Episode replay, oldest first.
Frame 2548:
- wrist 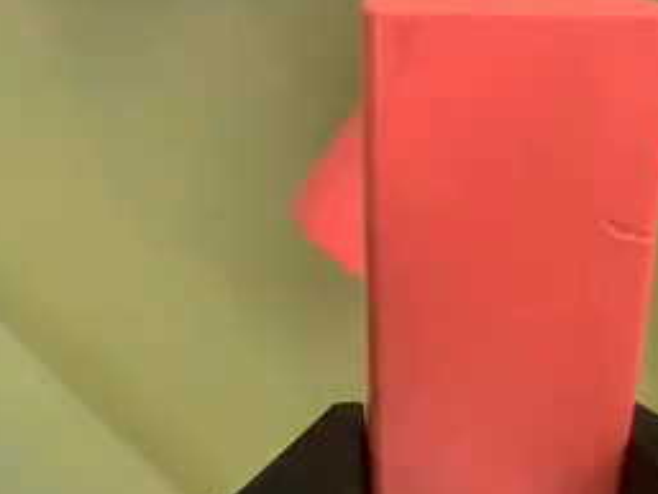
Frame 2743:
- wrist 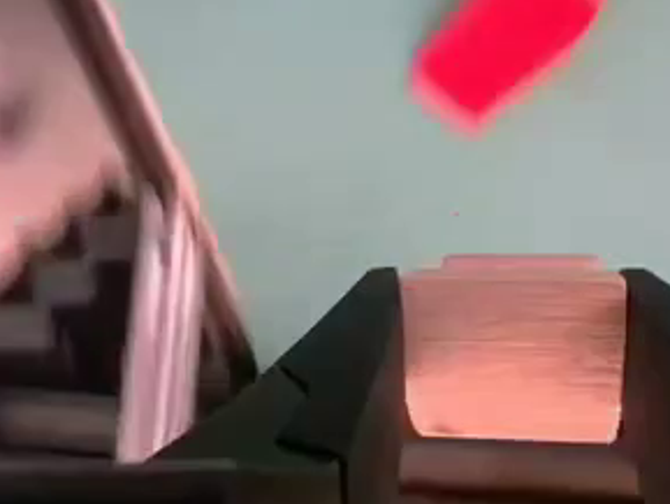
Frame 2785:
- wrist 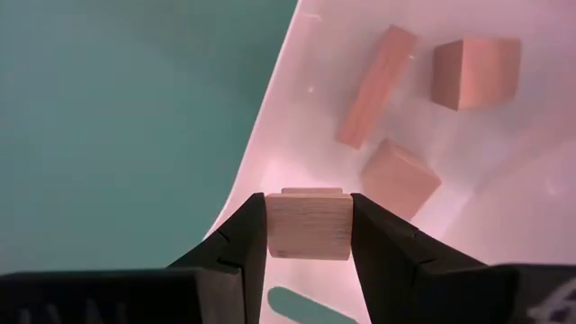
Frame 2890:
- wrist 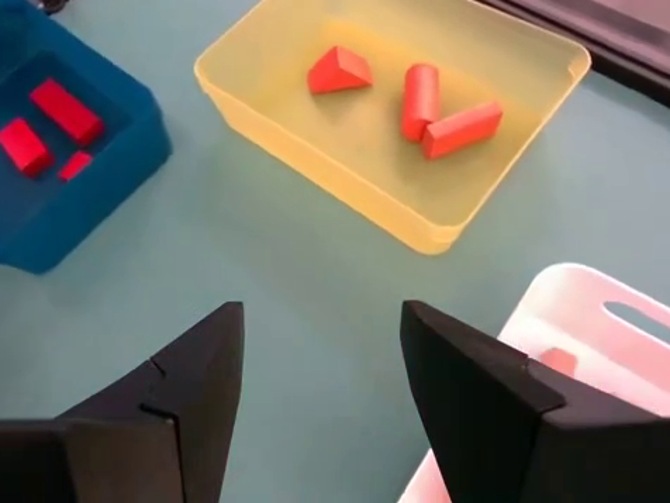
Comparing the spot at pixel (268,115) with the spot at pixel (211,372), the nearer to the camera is the spot at pixel (211,372).
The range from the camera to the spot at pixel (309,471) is 0.305 meters.
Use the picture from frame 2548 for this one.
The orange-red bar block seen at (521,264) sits 0.083 meters from the camera.
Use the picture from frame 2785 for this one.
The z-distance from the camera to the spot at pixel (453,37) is 0.158 meters.
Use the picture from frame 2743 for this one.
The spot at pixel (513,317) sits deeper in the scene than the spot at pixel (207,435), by 0.028 meters.
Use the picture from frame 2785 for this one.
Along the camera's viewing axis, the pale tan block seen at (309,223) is 0.096 meters out.
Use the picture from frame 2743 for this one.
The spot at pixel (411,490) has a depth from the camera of 0.357 meters.
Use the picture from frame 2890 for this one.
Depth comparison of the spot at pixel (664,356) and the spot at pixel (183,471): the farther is the spot at pixel (664,356).
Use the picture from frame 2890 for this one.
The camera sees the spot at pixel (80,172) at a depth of 0.331 meters.
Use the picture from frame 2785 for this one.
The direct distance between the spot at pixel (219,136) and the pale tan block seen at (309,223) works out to 0.131 meters.
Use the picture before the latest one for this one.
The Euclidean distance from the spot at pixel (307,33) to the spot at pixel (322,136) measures 0.063 meters.
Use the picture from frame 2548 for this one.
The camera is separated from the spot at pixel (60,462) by 0.186 meters.
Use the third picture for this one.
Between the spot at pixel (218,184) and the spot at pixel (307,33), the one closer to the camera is the spot at pixel (307,33).
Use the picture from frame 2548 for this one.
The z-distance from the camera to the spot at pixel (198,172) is 0.185 meters.
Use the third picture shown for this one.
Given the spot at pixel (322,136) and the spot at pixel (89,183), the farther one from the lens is the spot at pixel (89,183).
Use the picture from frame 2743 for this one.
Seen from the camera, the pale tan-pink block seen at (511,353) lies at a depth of 0.096 meters.
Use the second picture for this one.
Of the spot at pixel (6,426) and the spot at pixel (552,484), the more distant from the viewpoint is the spot at pixel (6,426).
